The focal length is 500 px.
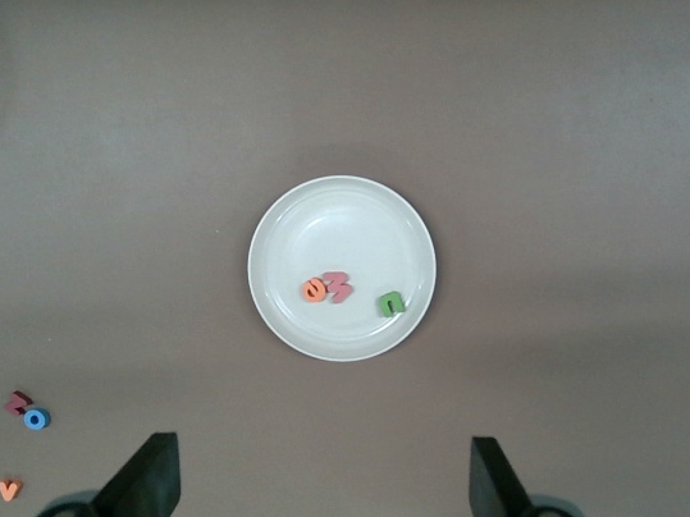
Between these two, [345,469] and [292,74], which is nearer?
[292,74]

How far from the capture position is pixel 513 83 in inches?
19.97

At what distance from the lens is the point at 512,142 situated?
515mm

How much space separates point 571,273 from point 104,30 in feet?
1.84

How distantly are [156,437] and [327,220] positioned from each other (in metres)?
0.40

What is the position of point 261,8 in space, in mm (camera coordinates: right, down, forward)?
(-86, -258, 515)

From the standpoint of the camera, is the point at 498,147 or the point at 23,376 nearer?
the point at 498,147

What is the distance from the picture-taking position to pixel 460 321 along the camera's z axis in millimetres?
543

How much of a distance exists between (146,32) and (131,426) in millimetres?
443

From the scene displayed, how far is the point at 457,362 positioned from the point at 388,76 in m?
0.32

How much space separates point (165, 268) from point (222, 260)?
65mm

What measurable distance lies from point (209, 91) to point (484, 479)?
0.50 meters

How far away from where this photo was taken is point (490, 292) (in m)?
0.54

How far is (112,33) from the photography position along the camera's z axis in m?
0.53

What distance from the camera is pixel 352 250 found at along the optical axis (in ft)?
1.76

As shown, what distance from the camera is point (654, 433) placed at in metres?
0.54

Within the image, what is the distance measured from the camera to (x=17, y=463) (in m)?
0.60

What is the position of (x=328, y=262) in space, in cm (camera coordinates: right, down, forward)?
(-1.8, 0.5, 53.9)

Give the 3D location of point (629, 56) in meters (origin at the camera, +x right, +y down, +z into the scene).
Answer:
(0.291, -0.206, 0.496)

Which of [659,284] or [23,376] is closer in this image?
[659,284]

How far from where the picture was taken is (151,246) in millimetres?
557
